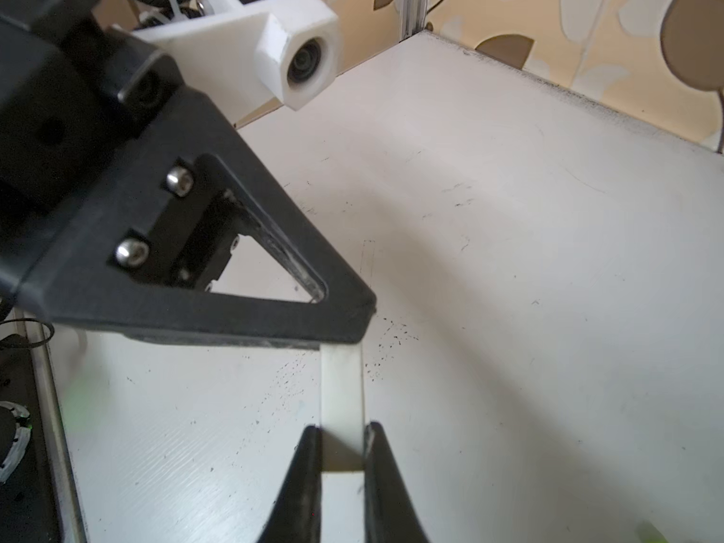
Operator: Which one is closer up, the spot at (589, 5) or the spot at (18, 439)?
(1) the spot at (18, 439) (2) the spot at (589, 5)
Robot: 1
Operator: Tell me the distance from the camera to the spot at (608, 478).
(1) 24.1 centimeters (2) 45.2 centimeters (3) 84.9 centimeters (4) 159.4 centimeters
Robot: 1
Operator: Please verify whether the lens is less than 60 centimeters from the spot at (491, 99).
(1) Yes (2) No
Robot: 1
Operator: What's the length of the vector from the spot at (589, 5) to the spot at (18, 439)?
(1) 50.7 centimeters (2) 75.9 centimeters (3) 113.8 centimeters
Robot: 2
